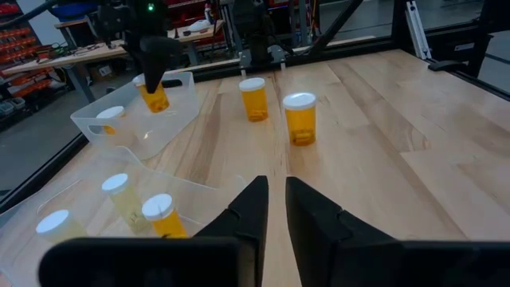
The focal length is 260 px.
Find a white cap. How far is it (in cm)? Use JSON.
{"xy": [300, 100], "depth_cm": 35.3}
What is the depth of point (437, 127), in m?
0.360
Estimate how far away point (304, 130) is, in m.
0.365
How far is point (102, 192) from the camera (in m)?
0.361
